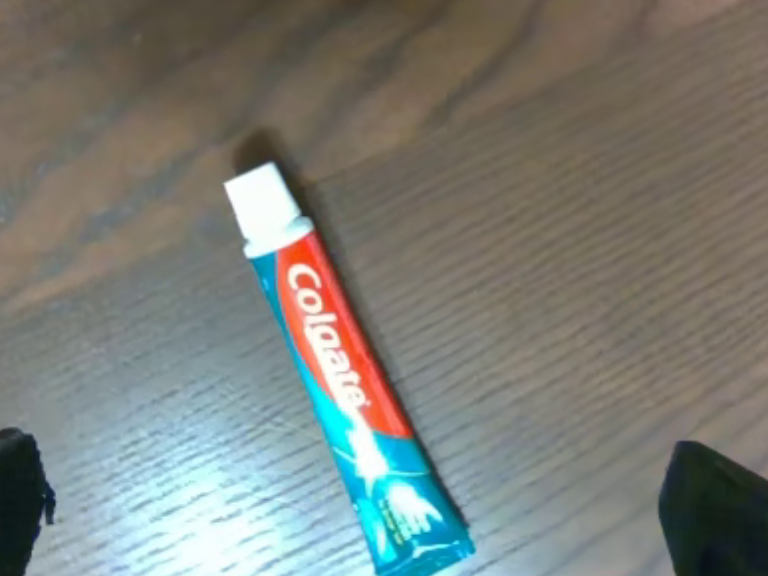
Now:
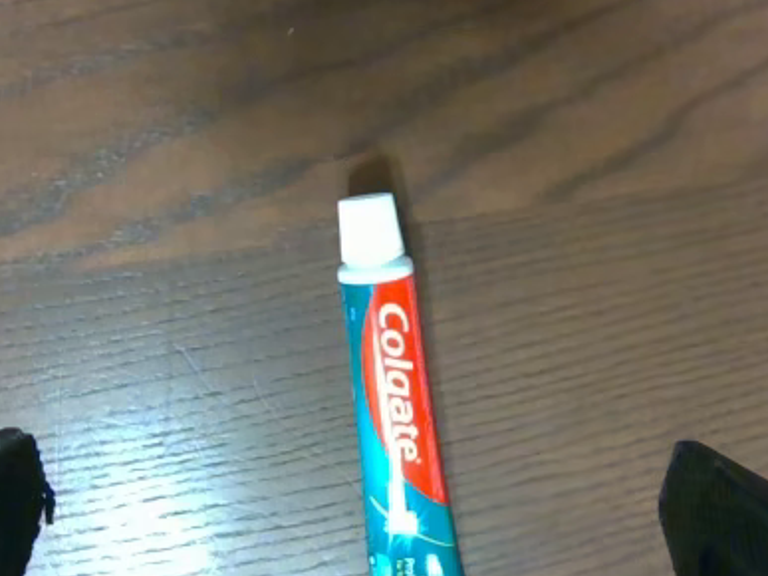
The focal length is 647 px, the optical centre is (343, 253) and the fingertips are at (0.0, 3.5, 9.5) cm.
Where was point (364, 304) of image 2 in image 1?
[272, 272]
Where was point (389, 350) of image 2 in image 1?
[308, 308]
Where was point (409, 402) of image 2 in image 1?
[342, 351]
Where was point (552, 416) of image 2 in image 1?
[491, 328]
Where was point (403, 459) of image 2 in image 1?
[354, 405]
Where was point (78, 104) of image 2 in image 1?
out of view
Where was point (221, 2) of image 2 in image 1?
[65, 28]
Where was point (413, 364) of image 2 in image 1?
[336, 315]
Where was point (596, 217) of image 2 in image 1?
[480, 131]
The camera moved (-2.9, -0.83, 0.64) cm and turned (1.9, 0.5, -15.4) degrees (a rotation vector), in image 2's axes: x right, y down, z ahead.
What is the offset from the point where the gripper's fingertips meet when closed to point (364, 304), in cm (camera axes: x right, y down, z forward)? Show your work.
In image 1: (272, 272)
Lens distortion: small
Without the rotation = (272, 272) rotated by (-1.9, -0.5, 15.4) degrees = (261, 273)
Parallax in x = 261 - 364 = -103 px
Pixels from centre = 261 - 343 = -82 px
Depth = (focal length * move right - pixels from centre * move ahead) / parallax = (647 * (-2.9) - (-82) * 0.64) / (-103) = (-1876.3 - (-52.48)) / (-103) = -1823.82 / (-103) = 17.7 cm
Right of the camera = (x - centre x) * depth / focal length = (364 - 343) * 17.7 / 647 = 0.6 cm
Down from the camera = (y - centre y) * depth / focal length = (304 - 253) * 17.7 / 647 = 1.4 cm
From the fingertips = (right, down, depth) - fingertips = (0.6, 1.4, 17.7) - (0.0, 3.5, 9.5) = (0.6, -2.1, 8.2) cm
Between the fingers? no
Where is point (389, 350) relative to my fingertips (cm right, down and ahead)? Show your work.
In image 1: (308, 308)
Lens distortion: small
Without the rotation = (308, 308) rotated by (-1.9, -0.5, 15.4) degrees = (286, 317)
Parallax in x = 286 - 389 = -103 px
Pixels from centre = 286 - 343 = -57 px
Depth = (focal length * move right - pixels from centre * move ahead) / parallax = (647 * (-2.9) - (-57) * 0.64) / (-103) = (-1876.3 - (-36.48)) / (-103) = -1839.82 / (-103) = 17.9 cm
Right of the camera = (x - centre x) * depth / focal length = (389 - 343) * 17.9 / 647 = 1.3 cm
Down from the camera = (y - centre y) * depth / focal length = (350 - 253) * 17.9 / 647 = 2.7 cm
From the fingertips = (right, down, depth) - fingertips = (1.3, 2.7, 17.9) - (0.0, 3.5, 9.5) = (1.3, -0.8, 8.4) cm
Between the fingers? no
